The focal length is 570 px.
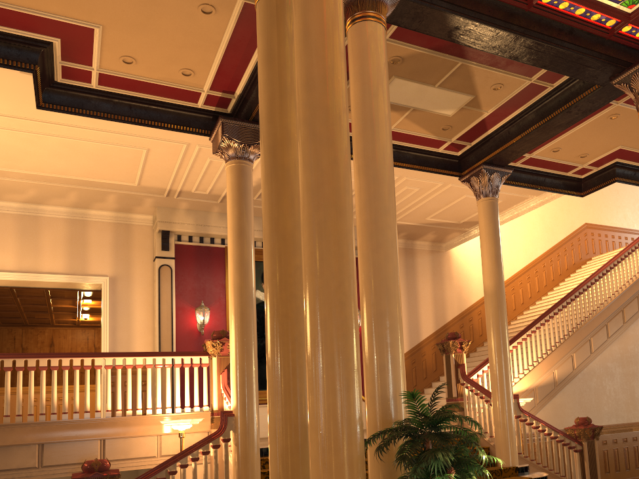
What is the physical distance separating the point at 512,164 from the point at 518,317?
6.78 metres

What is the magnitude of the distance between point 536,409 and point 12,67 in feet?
32.3

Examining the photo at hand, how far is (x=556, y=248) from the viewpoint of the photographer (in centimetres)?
1706

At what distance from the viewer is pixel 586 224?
17.8 metres

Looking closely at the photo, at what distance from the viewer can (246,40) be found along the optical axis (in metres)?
7.06

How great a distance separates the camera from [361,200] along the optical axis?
493 centimetres

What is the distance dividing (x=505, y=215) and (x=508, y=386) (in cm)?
555

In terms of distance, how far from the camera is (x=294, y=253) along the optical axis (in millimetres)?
4425

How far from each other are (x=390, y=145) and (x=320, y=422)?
8.76 feet

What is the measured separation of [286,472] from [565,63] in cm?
576

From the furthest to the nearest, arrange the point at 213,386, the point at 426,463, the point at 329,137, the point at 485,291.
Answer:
1. the point at 485,291
2. the point at 213,386
3. the point at 329,137
4. the point at 426,463

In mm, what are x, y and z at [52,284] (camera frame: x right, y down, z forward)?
(-5230, 931, 11771)

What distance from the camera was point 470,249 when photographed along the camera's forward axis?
15775 millimetres

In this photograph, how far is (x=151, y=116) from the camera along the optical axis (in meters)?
8.21

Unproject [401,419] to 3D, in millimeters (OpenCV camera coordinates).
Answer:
(666, 1422, 4363)

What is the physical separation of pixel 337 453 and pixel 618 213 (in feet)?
60.2

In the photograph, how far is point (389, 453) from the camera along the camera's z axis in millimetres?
4253

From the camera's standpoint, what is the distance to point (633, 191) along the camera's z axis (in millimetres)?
19215

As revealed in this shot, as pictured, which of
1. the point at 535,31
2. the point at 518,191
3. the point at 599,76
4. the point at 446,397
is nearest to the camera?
the point at 535,31

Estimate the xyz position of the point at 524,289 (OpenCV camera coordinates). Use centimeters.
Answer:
(596, 141, 1613)

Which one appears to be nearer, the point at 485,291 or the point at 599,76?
the point at 599,76

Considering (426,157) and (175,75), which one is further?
(426,157)

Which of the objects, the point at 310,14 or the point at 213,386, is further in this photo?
the point at 213,386
